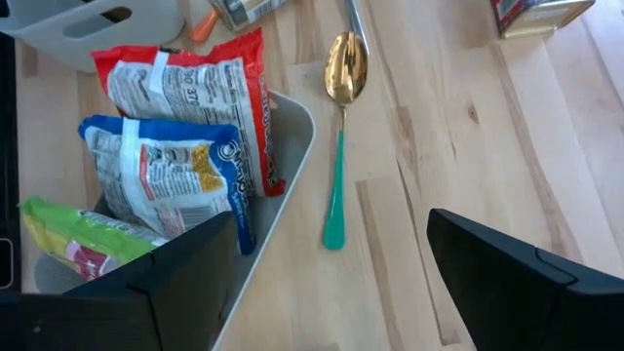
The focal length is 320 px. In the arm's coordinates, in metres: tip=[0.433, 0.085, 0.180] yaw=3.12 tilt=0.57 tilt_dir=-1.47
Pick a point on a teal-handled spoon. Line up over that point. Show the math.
Teal-handled spoon: pixel (347, 58)
Where the gripper would land: (338, 236)
Offset right in the image ≈ 0.011 m
Offset up in the image ≈ 0.159 m
Image right, in the arm's axes = (cos(yaw), sin(yaw)) = (cos(3.12), sin(3.12)) = (-1.000, 0.022)
Image up, in the arm's axes = (-sin(yaw), cos(yaw)) = (-0.022, -1.000)
Move = offset right × image right + offset up × image up = 0.011 × (-1.000, 0.022) + 0.159 × (-0.022, -1.000) = (-0.014, -0.159) m
Goal = tip + move = (0.433, 0.085) + (-0.014, -0.159) = (0.419, -0.074) m
Distance to move = √((-0.014)² + (-0.159)²) = 0.160 m
Already lined up (within 0.02 m)? 0.160 ≥ 0.02, so no
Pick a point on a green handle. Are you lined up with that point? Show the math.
Green handle: pixel (334, 222)
Where the gripper would land: (338, 236)
Offset right in the image ≈ -0.003 m
Offset up in the image ≈ 0.012 m
Image right, in the arm's axes = (cos(yaw), sin(yaw)) = (cos(3.12), sin(3.12)) = (-1.000, 0.022)
Image up, in the arm's axes = (-sin(yaw), cos(yaw)) = (-0.022, -1.000)
Move = offset right × image right + offset up × image up = -0.003 × (-1.000, 0.022) + 0.012 × (-0.022, -1.000) = (0.003, -0.012) m
Goal = tip + move = (0.433, 0.085) + (0.003, -0.012) = (0.436, 0.073) m
Distance to move = √(0.003² + (-0.012)²) = 0.012 m
Lined up (within 0.02 m)? 0.012 < 0.02, so yes
